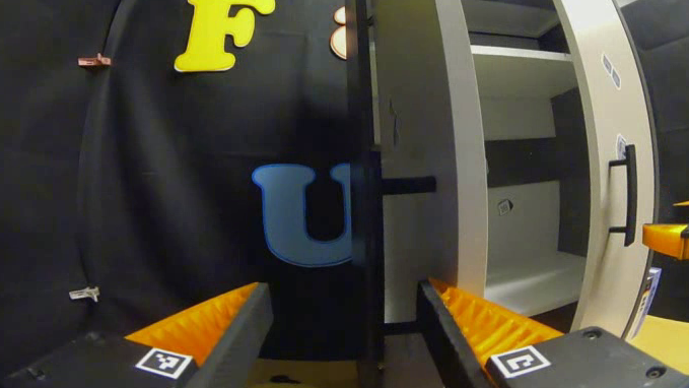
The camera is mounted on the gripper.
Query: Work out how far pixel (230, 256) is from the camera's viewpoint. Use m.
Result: 0.772 meters
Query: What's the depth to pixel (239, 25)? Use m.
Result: 0.731 meters
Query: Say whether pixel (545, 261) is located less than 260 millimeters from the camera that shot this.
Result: no
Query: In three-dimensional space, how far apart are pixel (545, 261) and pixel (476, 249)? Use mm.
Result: 636 millimeters
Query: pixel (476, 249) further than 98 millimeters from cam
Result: yes
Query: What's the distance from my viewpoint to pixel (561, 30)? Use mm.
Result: 525 millimeters
